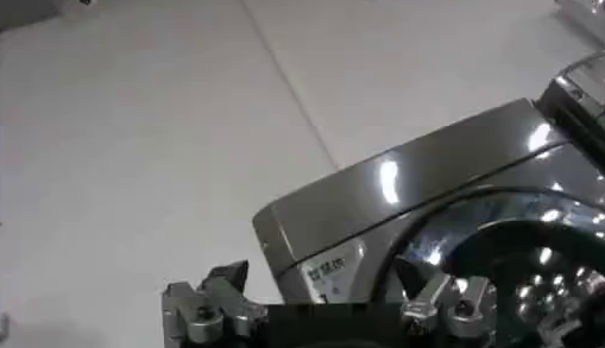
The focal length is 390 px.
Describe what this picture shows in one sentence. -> A robot gripper's fingers are in front of a shiny grey appliance with a round, dark glass door, like a front-loading washer or dryer, against a pale background.
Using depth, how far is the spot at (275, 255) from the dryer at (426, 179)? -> 0.33 m
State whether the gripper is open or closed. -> Open, fingers apart
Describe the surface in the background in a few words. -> A plain whitish surface with a seam line
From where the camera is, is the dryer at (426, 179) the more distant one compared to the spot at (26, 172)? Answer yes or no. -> no
